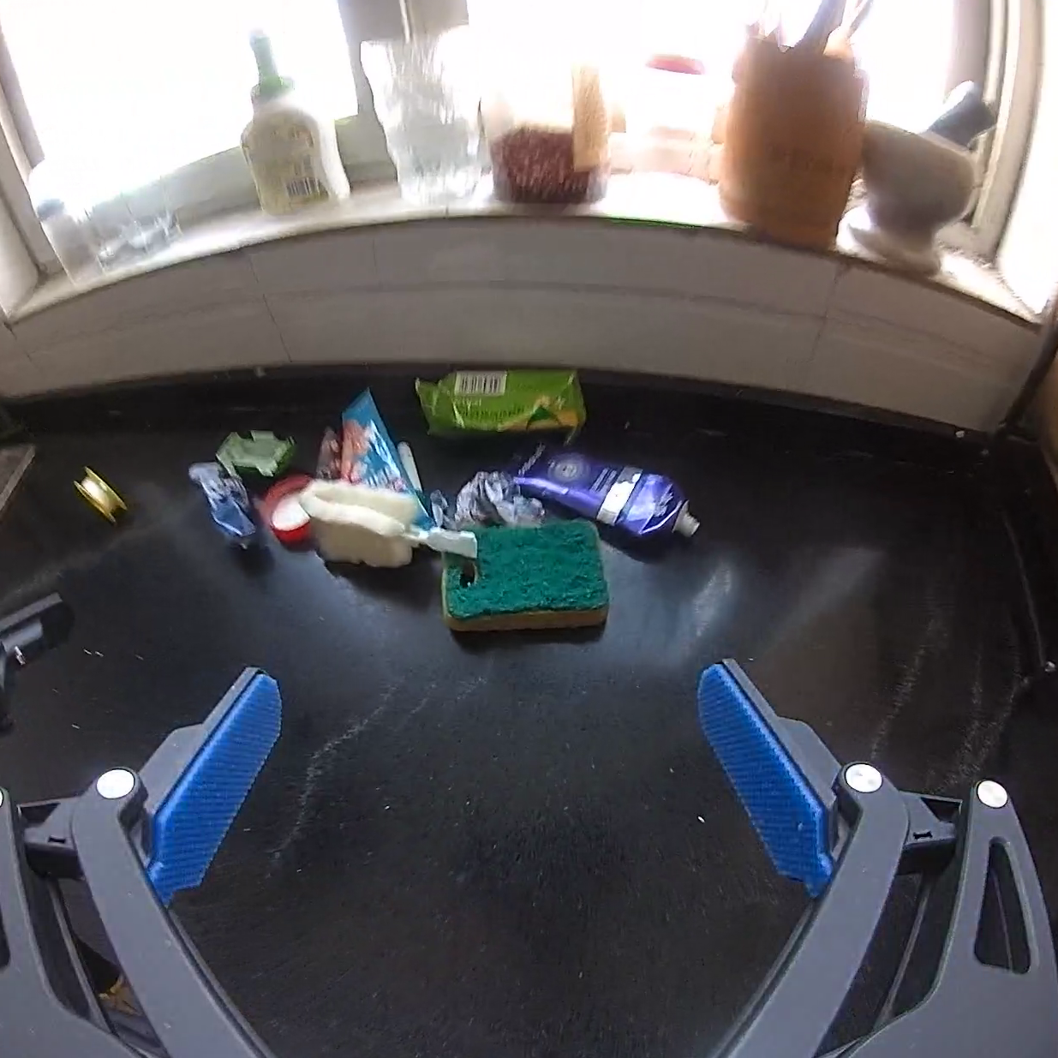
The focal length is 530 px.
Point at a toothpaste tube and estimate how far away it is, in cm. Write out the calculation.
Pixel: (634, 500)
Edges: (522, 467), (696, 521)
Size in pixels = √((696 − 522)² + (521 − 467)²) = 182 px
Real size ≈ 13.5 cm
Depth = focal length × real size / size in pixels = 530 × 13.5 / 182 = 39.3 cm
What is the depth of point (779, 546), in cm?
34.7
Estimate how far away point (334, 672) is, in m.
0.329
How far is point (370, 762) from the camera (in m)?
0.294
